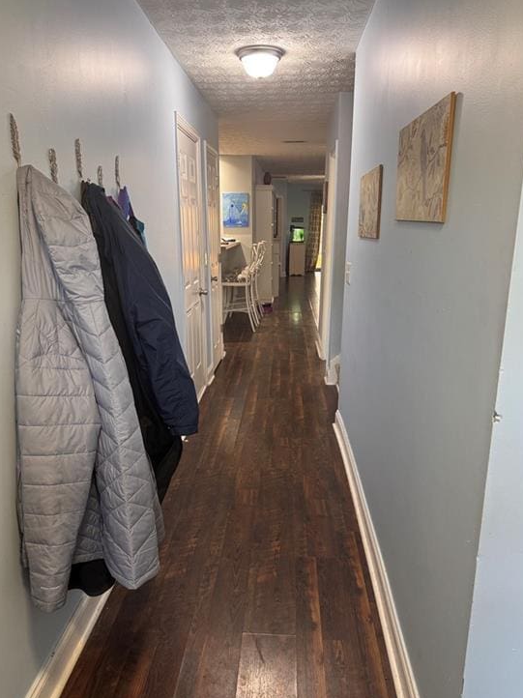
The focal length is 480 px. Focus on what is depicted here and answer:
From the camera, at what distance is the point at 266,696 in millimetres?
1462

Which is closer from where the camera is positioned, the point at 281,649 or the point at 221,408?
the point at 281,649

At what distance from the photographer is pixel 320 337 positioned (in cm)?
539

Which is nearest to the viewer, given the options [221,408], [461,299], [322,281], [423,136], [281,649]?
[461,299]

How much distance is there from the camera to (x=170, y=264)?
2.93m

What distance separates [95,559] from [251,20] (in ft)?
7.95

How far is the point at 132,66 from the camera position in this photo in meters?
2.15

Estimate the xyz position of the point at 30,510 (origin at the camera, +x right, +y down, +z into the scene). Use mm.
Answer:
(-583, 408, 1199)

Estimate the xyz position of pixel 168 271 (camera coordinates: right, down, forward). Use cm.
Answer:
(-56, -47, 287)

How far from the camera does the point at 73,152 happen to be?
1554 mm

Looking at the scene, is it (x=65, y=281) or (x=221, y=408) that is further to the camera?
(x=221, y=408)

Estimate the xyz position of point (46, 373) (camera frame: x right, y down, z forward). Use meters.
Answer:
(-0.54, 0.06, 1.20)

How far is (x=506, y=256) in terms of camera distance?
0.86 meters

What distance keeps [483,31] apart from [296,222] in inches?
531

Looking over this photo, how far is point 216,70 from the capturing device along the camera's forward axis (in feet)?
10.2

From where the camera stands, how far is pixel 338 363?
4.00 m

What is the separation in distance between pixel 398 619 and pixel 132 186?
202 cm

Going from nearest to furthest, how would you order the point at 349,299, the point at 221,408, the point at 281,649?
the point at 281,649 → the point at 349,299 → the point at 221,408

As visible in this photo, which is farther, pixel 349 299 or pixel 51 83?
pixel 349 299

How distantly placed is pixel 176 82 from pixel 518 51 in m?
2.60

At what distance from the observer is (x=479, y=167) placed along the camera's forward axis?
3.24 ft

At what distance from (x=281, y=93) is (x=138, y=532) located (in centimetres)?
339

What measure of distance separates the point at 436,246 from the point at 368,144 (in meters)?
1.35
